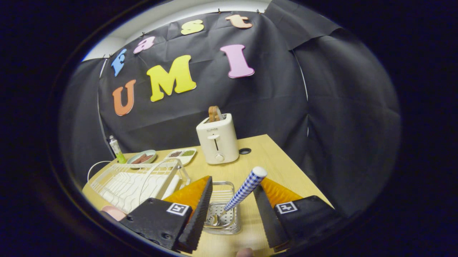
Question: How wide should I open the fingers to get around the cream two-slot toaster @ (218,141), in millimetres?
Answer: 121 mm

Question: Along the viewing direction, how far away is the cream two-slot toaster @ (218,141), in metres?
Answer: 0.359 m

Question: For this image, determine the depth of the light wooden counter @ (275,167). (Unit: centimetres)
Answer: 30.9 cm

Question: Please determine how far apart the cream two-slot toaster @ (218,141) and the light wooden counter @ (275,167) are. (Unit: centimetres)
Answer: 20.1 cm

